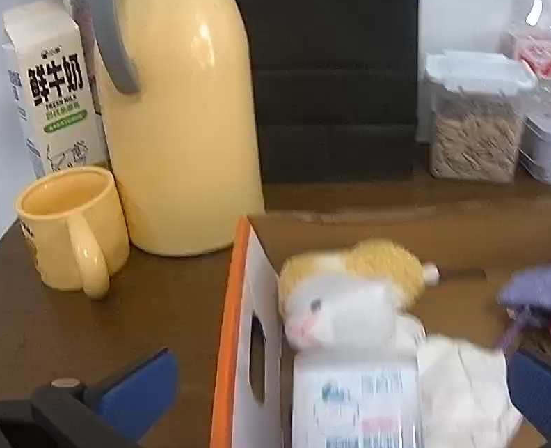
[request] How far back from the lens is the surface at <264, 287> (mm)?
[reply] Somewhere near 365 millimetres.
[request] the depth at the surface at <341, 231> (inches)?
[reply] Maybe 15 inches.
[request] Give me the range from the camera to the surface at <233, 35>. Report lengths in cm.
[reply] 41 centimetres.
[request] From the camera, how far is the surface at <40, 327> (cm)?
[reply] It's 40 centimetres away.
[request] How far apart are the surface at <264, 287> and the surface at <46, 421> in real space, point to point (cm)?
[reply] The distance is about 29 centimetres.
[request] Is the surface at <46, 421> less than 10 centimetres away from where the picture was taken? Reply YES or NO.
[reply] YES.
